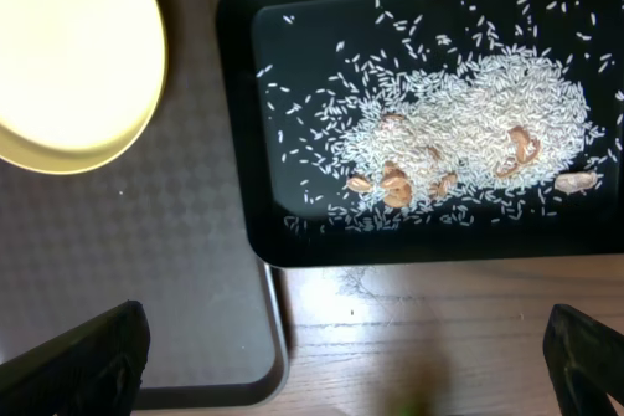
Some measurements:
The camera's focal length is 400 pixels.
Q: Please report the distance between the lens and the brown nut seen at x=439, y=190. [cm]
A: 29.4 centimetres
